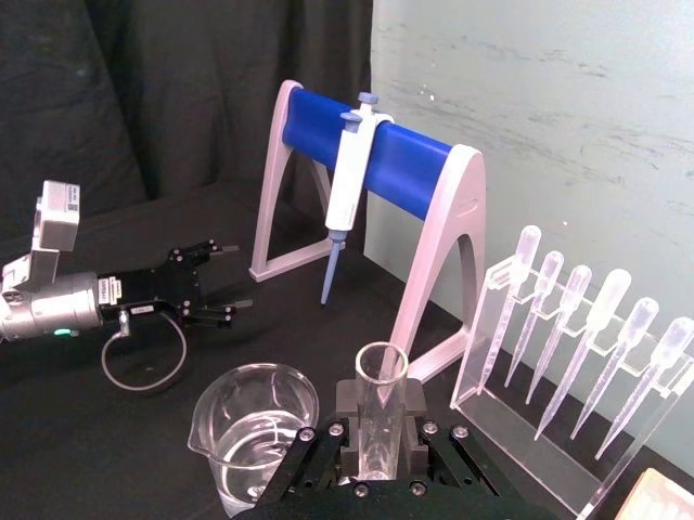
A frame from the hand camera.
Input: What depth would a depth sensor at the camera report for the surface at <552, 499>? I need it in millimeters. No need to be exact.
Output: approx. 388 millimeters
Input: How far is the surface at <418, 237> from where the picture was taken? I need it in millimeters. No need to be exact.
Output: approx. 1008 millimeters
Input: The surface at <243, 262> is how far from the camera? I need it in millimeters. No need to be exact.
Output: approx. 679 millimeters
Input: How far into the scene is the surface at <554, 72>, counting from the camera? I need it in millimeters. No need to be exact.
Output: approx. 648 millimeters
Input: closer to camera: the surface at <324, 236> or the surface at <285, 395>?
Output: the surface at <285, 395>
